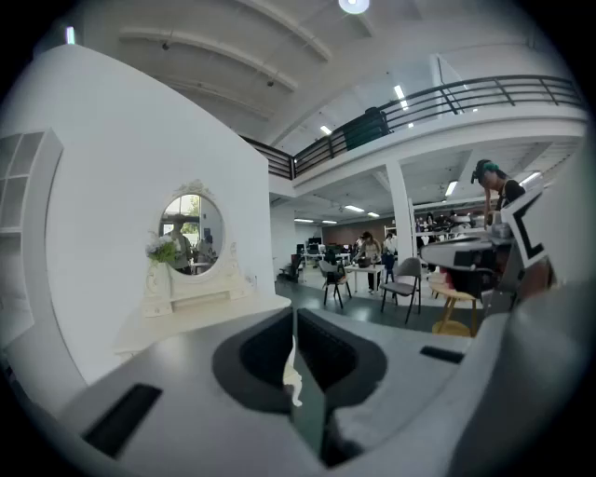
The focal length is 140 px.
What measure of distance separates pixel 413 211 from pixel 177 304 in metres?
3.048

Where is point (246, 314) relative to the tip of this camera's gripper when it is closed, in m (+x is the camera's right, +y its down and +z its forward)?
(-0.296, 0.386, 0.605)

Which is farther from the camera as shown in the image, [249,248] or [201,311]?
[249,248]

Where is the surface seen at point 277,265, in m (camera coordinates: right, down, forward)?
(-0.638, 0.930, 4.604)

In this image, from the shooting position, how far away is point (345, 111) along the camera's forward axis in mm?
3301

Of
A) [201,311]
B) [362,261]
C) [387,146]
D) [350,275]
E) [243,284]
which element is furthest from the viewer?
[350,275]

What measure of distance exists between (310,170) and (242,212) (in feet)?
9.148

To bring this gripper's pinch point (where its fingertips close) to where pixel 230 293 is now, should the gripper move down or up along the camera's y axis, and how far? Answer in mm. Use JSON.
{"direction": "down", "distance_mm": 347}

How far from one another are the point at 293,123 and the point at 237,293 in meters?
4.564

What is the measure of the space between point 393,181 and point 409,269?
4.772ft

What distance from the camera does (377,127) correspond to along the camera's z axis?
7.166ft

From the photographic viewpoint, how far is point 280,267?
184.13 inches

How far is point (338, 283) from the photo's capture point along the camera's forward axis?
7.504 ft

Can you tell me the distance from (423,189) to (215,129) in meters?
4.755

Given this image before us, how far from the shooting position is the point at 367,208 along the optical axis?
5473 millimetres

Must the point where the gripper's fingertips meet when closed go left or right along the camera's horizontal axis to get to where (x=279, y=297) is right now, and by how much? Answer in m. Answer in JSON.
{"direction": "left", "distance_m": 0.133}

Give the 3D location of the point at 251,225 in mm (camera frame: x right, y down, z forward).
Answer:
(-403, -101, 1218)

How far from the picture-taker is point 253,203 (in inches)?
48.97

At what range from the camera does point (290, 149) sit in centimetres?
462.1

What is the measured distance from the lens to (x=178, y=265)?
2.582ft

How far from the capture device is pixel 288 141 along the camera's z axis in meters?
4.337

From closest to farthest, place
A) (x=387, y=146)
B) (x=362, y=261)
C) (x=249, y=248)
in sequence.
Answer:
(x=249, y=248), (x=387, y=146), (x=362, y=261)

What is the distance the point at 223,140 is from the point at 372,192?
4.277 metres

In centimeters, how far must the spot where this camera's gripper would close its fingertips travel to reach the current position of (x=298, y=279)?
463.0

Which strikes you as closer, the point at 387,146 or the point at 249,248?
the point at 249,248

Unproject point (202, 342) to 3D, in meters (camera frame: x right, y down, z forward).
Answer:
(-0.467, 0.521, 0.519)
